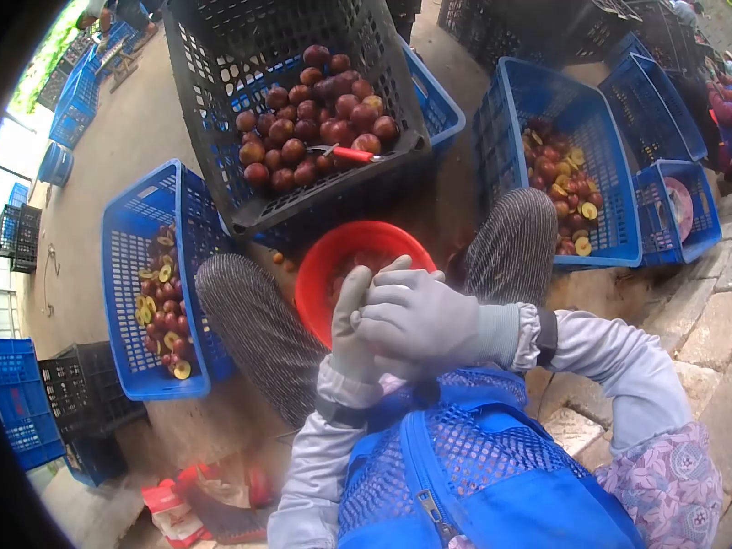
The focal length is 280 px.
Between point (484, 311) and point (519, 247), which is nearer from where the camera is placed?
point (484, 311)

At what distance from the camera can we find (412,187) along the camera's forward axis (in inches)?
28.23

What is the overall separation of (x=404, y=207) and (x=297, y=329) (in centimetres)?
51.0

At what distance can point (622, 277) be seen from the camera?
0.70 m

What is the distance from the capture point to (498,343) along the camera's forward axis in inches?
9.12

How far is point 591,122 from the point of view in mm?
554

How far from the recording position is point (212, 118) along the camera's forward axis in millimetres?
401

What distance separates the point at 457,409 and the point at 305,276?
16.40 inches

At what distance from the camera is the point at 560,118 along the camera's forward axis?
653mm

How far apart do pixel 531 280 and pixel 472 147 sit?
2.038 ft

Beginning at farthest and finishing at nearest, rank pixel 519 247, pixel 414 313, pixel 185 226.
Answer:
pixel 185 226, pixel 519 247, pixel 414 313

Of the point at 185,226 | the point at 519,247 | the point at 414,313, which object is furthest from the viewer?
the point at 185,226

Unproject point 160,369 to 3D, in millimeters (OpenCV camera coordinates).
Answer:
(-654, 292, 665)

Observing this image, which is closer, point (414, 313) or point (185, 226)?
point (414, 313)

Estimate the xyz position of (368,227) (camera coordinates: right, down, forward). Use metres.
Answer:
(0.003, -0.094, 0.553)

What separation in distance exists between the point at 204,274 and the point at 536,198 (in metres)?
0.47

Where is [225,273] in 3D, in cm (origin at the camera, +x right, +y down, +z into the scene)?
(-19.6, -0.1, 35.6)

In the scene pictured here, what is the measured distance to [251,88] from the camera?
1.699 ft

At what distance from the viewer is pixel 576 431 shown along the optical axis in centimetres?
44.9

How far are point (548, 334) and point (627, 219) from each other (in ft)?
1.98

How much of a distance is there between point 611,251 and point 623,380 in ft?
1.90

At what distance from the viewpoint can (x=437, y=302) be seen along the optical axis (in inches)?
9.26
